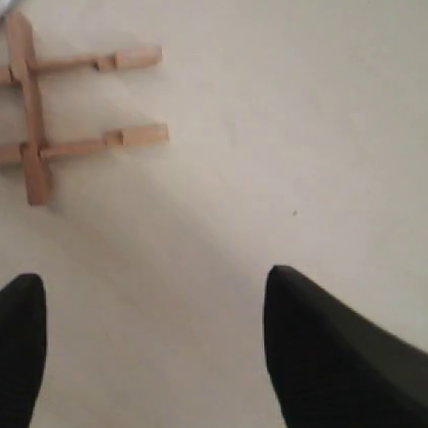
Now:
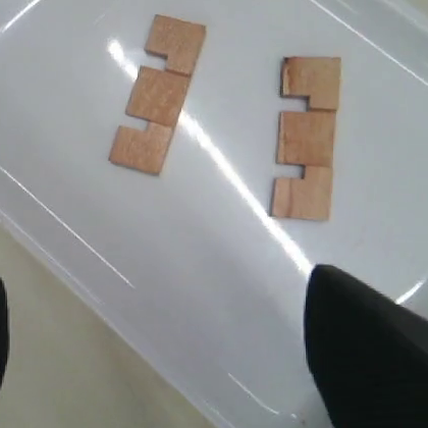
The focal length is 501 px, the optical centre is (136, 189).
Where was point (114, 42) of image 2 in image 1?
out of view
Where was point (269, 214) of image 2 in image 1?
out of view
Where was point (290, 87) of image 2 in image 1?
out of view
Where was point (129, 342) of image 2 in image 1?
out of view
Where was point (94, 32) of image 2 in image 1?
out of view
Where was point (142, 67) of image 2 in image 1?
out of view
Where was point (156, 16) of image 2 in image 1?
out of view
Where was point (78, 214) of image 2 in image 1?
out of view
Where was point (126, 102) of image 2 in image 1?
out of view
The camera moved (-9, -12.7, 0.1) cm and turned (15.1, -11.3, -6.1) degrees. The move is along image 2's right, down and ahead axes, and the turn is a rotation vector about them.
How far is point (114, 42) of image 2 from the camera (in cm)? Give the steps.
Same point in image 1: out of view, so can't triangulate
Estimated depth ≈ 24.8 cm
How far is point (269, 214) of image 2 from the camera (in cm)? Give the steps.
Same point in image 1: out of view, so can't triangulate
Estimated depth ≈ 23.2 cm
